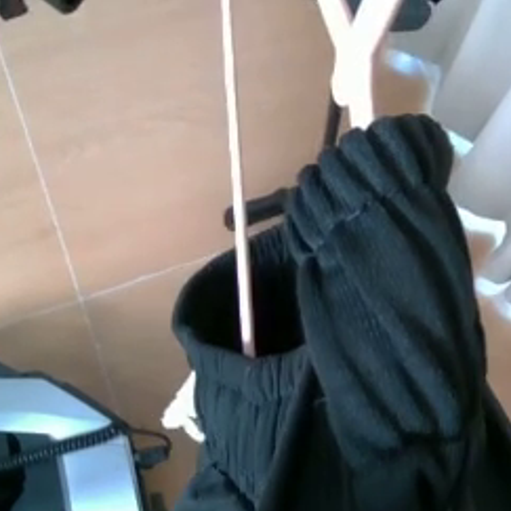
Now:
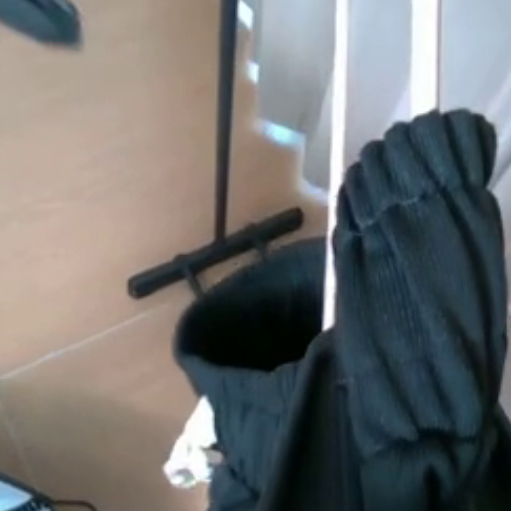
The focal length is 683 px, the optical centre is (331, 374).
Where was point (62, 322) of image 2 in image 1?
[156, 246]
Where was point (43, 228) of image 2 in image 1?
[146, 146]
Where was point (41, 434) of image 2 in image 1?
[125, 355]
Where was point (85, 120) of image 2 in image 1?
[199, 37]
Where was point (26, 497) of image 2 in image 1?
[105, 421]
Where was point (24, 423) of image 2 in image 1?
[110, 343]
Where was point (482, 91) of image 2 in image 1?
out of view
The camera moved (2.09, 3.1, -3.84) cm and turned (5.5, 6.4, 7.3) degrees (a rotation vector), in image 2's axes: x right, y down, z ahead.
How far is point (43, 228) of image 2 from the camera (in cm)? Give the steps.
In image 1: (146, 146)
Lens distortion: small
Without the rotation = (146, 146) rotated by (-5.5, -6.4, -7.3) degrees = (43, 240)
Disparity in y = 240 - 228 = 12 px
Pixels from centre = 240 - 374 = -134 px
Depth = (focal length · move down - pixels from centre · move ahead) / disparity = (683 · 3.1 - (-134) · (-3.84)) / 12 = (2117.3 - 514.56) / 12 = 1602.74 / 12 = 133.6 cm
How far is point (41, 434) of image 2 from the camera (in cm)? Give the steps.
In image 1: (125, 355)
Lens distortion: small
Without the rotation = (125, 355) rotated by (-5.5, -6.4, -7.3) degrees = (41, 454)
Disparity in y = 454 - 434 = 20 px
Pixels from centre = 454 - 374 = 80 px
Depth = (focal length · move down - pixels from centre · move ahead) / disparity = (683 · 3.1 - 80 · (-3.84)) / 20 = (2117.3 - (-307.2)) / 20 = 2424.5 / 20 = 121.2 cm
